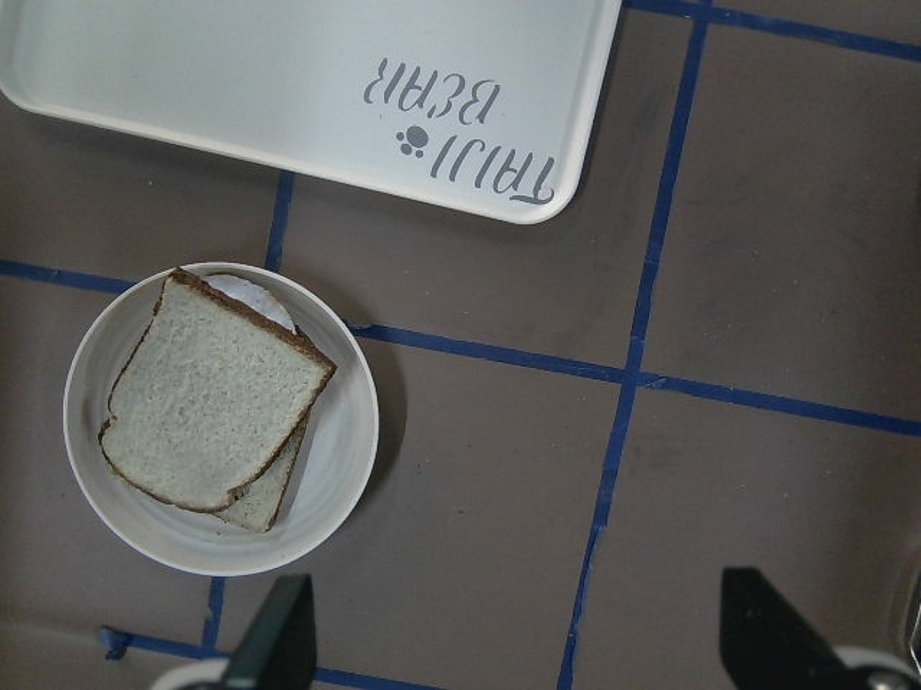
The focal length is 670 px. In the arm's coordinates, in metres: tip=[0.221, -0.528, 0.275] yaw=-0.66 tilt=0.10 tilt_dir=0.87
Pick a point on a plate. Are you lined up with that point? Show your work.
Plate: pixel (193, 542)
Spot straight below the gripper: (482, 428)
Gap right in the image ≈ -0.190 m
Gap up in the image ≈ -0.069 m
Image right, in the arm's axes = (cos(yaw), sin(yaw)) = (cos(-0.66), sin(-0.66)) = (0.790, -0.613)
Image up, in the arm's axes = (-sin(yaw), cos(yaw)) = (0.613, 0.790)
Move = gap right × image right + gap up × image up = -0.190 × (0.790, -0.613) + (-0.069) × (0.613, 0.790) = (-0.192, 0.062) m
New position = tip + move = (0.221, -0.528) + (-0.192, 0.062) = (0.029, -0.466) m
Length of the move = √((-0.192)² + 0.062²) = 0.202 m
Lined up (within 0.02 m)? 0.202 ≥ 0.02, so no
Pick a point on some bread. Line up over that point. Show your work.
Bread: pixel (216, 388)
Spot straight below the gripper: (482, 428)
Gap right in the image ≈ -0.160 m
Gap up in the image ≈ 0.033 m
Image right, in the arm's axes = (cos(yaw), sin(yaw)) = (cos(-0.66), sin(-0.66)) = (0.790, -0.613)
Image up, in the arm's axes = (-sin(yaw), cos(yaw)) = (0.613, 0.790)
Move = gap right × image right + gap up × image up = -0.160 × (0.790, -0.613) + 0.033 × (0.613, 0.790) = (-0.106, 0.124) m
New position = tip + move = (0.221, -0.528) + (-0.106, 0.124) = (0.115, -0.404) m
Length of the move = √((-0.106)² + 0.124²) = 0.163 m
Lined up already (within 0.02 m)? 0.163 ≥ 0.02, so no
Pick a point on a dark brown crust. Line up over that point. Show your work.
Dark brown crust: pixel (302, 344)
Spot straight below the gripper: (482, 428)
Gap right in the image ≈ -0.107 m
Gap up in the image ≈ 0.059 m
Image right, in the arm's axes = (cos(yaw), sin(yaw)) = (cos(-0.66), sin(-0.66)) = (0.790, -0.613)
Image up, in the arm's axes = (-sin(yaw), cos(yaw)) = (0.613, 0.790)
Move = gap right × image right + gap up × image up = -0.107 × (0.790, -0.613) + 0.059 × (0.613, 0.790) = (-0.048, 0.112) m
New position = tip + move = (0.221, -0.528) + (-0.048, 0.112) = (0.173, -0.416) m
Length of the move = √((-0.048)² + 0.112²) = 0.122 m
Lined up already (within 0.02 m)? 0.122 ≥ 0.02, so no
